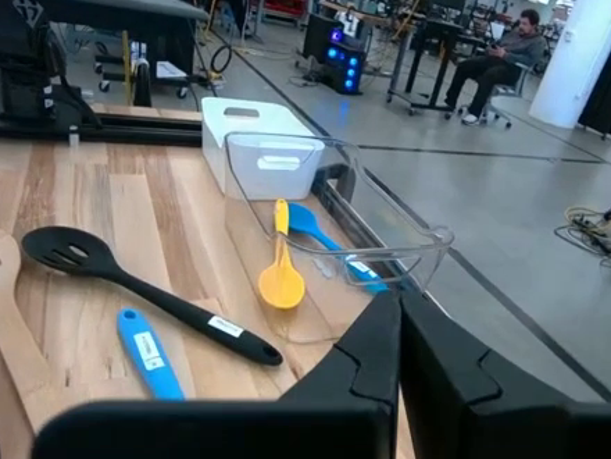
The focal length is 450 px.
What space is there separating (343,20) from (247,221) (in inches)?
189.13

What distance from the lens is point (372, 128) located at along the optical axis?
4174 mm

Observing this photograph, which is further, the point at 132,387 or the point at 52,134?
the point at 52,134

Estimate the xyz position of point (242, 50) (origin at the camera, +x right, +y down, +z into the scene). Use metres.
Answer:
(-0.750, -2.174, 5.632)

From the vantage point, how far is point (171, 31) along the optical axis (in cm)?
109.3

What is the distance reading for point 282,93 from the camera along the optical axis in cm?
463.3

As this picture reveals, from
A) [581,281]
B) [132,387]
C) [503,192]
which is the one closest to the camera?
[132,387]

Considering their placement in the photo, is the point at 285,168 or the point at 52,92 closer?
the point at 285,168

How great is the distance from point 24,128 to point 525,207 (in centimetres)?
326.7

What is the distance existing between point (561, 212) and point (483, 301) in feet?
5.683

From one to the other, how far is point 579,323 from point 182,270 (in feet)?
7.172

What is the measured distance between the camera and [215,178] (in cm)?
64.9

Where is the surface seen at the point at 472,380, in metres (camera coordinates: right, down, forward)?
(0.023, 0.021, 0.060)

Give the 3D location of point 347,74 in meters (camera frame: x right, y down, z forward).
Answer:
(0.471, -1.680, 4.895)

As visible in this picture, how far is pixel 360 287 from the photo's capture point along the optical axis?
0.494m

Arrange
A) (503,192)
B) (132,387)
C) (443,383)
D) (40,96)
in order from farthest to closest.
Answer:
(503,192)
(40,96)
(132,387)
(443,383)

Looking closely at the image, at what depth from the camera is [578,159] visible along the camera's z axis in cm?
477.3

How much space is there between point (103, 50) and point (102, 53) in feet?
0.252

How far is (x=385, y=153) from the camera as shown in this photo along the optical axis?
12.028 ft

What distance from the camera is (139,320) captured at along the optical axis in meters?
0.383

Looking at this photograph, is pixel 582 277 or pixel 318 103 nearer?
pixel 582 277

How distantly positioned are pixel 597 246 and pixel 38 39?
3.259 meters

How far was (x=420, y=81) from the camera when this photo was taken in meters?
5.581
